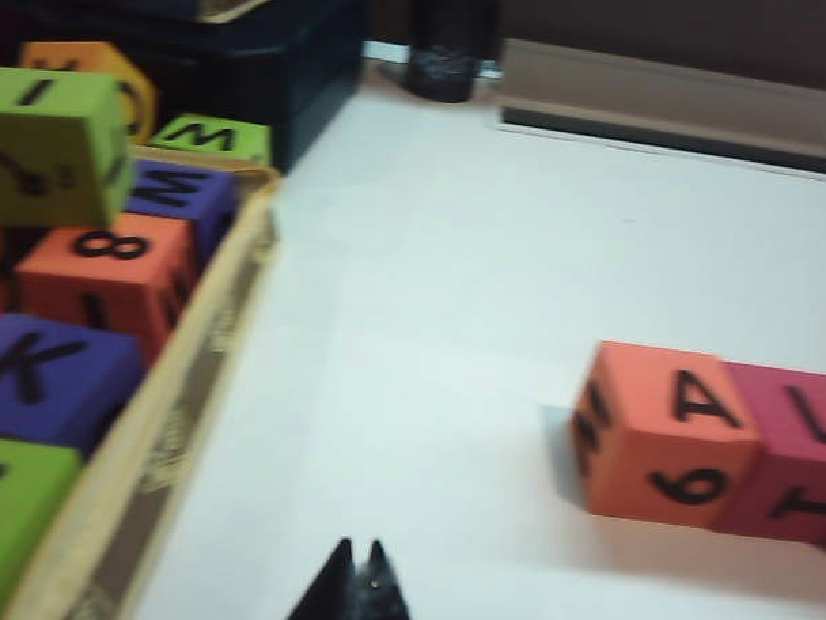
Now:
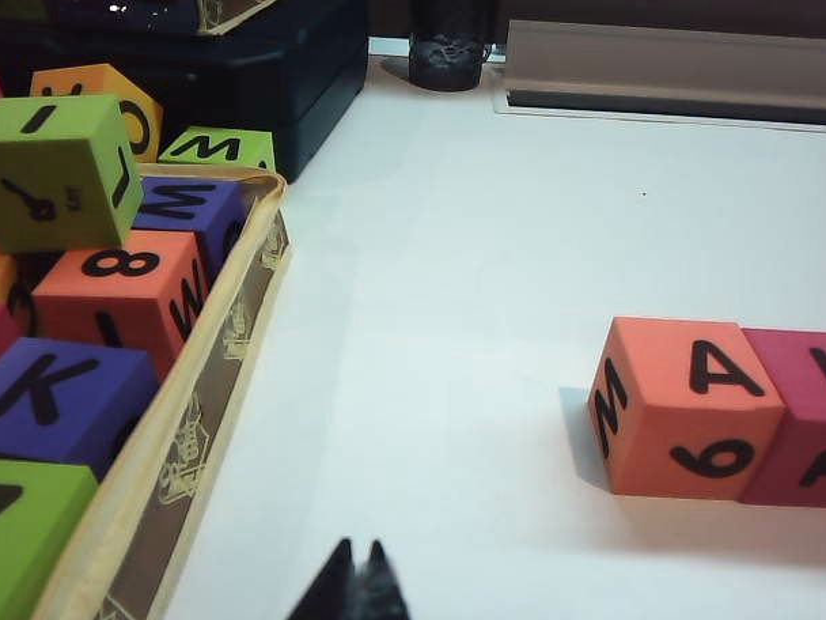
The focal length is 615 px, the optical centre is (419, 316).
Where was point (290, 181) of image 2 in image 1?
[282, 176]
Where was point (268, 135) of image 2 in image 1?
[264, 129]
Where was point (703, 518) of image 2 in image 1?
[673, 542]
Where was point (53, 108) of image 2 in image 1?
[49, 82]
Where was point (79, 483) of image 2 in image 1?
[62, 465]
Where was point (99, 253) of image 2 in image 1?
[89, 233]
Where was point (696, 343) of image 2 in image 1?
[679, 372]
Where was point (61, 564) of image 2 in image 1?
[42, 551]
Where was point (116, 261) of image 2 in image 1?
[105, 243]
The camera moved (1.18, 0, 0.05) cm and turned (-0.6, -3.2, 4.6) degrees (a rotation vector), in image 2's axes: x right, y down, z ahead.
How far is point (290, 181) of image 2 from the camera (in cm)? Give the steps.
In image 1: (282, 176)
Lens distortion: small
Without the rotation = (282, 176) rotated by (0.6, 3.2, -4.6) degrees = (306, 181)
Shift in x = 306 - 290 = 16 px
Pixels from centre = 306 - 419 = -113 px
Depth = (focal length × move right - pixels from centre × move ahead) / shift = (615 × 1.18 - (-113) × 0.05) / 16 = (725.7 - (-5.65)) / 16 = 731.35 / 16 = 45.7 cm
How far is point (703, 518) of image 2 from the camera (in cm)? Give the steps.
In image 1: (673, 542)
Lens distortion: small
Without the rotation = (673, 542) rotated by (0.6, 3.2, -4.6) degrees = (731, 518)
Shift in x = 731 - 703 = 28 px
Pixels from centre = 731 - 419 = 312 px
Depth = (focal length × move right - pixels from centre × move ahead) / shift = (615 × 1.18 - 312 × 0.05) / 28 = (725.7 - 15.6) / 28 = 710.1 / 28 = 25.4 cm
